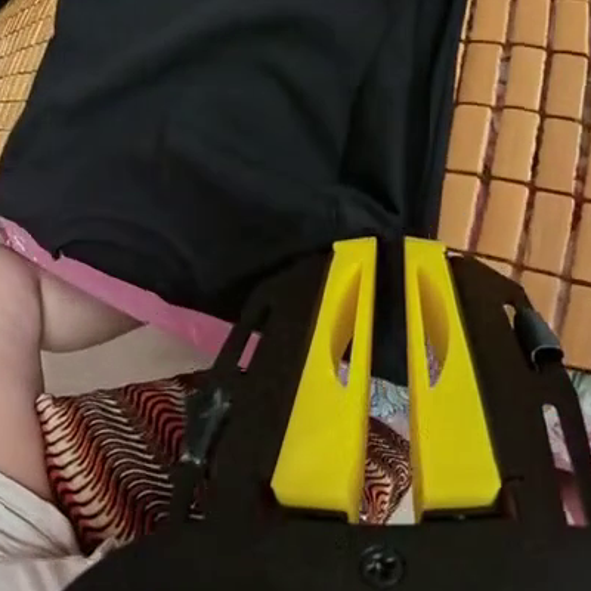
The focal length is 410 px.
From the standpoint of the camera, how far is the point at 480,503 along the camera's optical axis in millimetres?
56

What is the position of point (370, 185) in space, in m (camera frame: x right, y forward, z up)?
(0.033, 0.180, 0.049)

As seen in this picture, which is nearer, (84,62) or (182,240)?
(182,240)

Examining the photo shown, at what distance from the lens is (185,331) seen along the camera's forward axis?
0.261 meters

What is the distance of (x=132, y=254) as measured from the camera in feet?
0.870

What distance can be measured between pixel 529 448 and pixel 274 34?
238 mm

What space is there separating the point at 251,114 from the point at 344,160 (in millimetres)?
65

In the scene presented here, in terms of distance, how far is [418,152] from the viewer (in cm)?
17.2

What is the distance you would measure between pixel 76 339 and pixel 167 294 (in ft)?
0.976

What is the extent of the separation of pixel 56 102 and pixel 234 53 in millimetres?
199

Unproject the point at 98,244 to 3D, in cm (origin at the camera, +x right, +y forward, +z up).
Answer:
(-14.2, 28.3, 3.2)

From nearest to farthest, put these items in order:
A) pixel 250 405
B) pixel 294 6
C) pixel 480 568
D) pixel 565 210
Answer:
pixel 480 568, pixel 250 405, pixel 565 210, pixel 294 6

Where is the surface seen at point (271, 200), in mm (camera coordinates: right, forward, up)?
(-13, 203, 47)

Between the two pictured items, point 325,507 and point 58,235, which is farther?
point 58,235

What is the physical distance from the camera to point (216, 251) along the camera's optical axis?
0.226m

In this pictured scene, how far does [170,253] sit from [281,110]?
105mm

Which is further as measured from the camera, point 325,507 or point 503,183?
point 503,183

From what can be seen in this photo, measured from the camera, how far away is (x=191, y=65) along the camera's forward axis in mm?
240

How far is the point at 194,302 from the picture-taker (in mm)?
244

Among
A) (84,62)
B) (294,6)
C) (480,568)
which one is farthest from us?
(84,62)

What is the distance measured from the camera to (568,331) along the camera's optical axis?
14.5cm

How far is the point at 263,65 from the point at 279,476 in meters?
0.216

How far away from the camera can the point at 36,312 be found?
0.427m
